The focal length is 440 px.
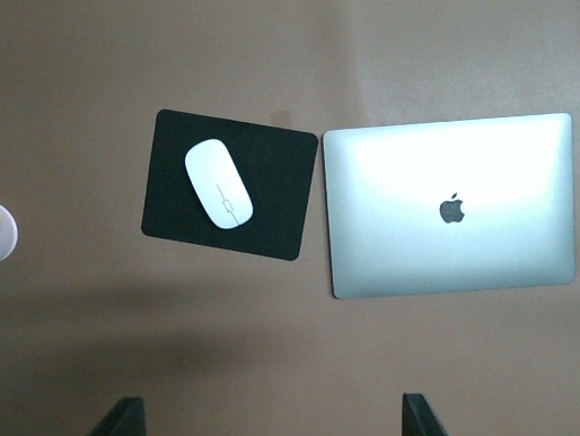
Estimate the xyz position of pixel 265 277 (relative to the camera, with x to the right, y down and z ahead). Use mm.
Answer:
(-31, 76, 560)

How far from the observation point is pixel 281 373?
564 mm

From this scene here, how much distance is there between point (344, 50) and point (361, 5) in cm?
5.7

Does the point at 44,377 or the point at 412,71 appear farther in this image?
the point at 44,377

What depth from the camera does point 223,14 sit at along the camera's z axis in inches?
21.60

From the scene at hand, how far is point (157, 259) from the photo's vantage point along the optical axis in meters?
0.568

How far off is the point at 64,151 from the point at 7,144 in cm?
7.6

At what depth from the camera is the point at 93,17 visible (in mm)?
559

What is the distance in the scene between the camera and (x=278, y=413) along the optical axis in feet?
1.859

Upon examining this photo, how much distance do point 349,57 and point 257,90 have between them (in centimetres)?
11.9

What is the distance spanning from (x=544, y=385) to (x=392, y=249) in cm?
27.0

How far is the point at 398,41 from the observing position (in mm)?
537

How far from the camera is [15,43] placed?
1.859ft

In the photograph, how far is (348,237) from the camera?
0.545 meters

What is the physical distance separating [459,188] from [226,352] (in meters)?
0.364

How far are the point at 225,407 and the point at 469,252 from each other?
14.80 inches

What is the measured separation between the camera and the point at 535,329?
1.773ft

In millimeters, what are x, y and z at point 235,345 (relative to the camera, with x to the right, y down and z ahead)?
(-71, 166, 566)

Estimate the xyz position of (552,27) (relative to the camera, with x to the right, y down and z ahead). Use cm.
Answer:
(31.6, -22.9, 52.4)

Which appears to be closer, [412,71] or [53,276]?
[412,71]
